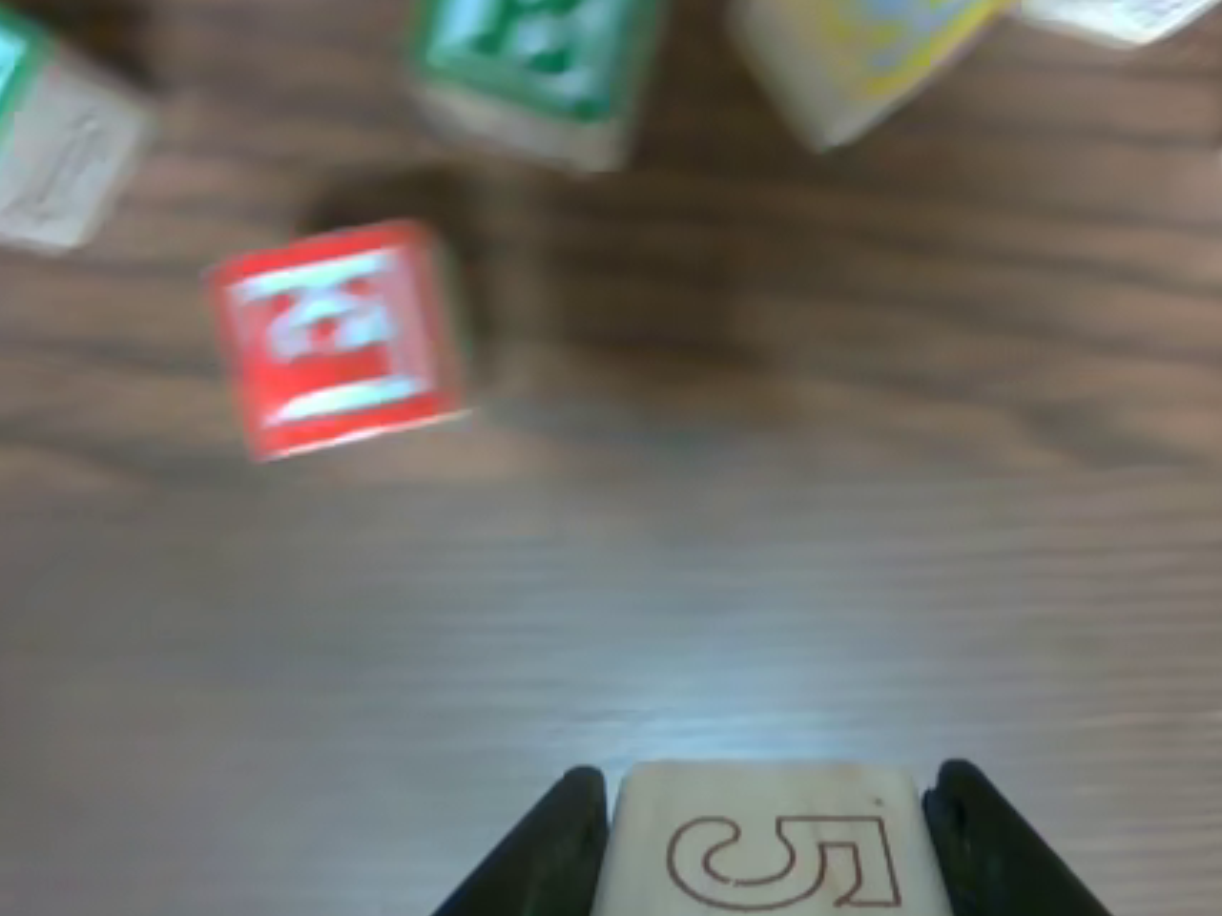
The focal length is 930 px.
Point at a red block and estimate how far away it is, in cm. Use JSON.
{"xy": [344, 339], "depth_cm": 13.9}
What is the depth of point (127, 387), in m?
0.165
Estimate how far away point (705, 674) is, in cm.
18.2
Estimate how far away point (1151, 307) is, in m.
0.182
